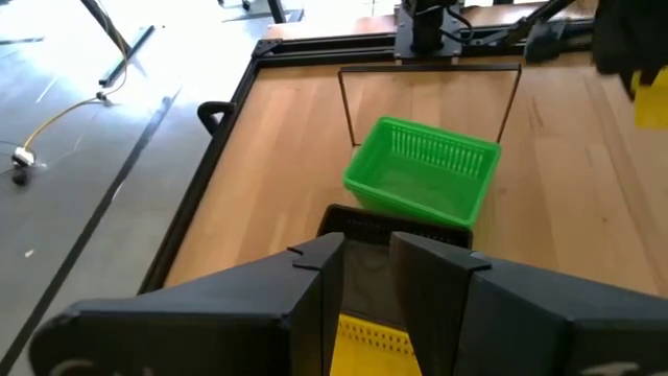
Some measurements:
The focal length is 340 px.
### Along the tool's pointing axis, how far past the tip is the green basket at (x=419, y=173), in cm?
37.9 cm

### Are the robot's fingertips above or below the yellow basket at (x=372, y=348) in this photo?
Above

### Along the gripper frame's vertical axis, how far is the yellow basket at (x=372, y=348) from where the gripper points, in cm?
Down 22.4 cm

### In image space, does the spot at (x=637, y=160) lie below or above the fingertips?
Above

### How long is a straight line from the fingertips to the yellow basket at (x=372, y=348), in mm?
291 mm

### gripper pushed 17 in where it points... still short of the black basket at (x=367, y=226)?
No

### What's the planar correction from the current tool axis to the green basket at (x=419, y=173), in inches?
Right 4.3 in; down 3.6 in

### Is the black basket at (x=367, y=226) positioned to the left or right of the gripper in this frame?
Right

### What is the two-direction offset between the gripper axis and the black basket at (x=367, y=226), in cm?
Right 2.8 cm; down 12.9 cm

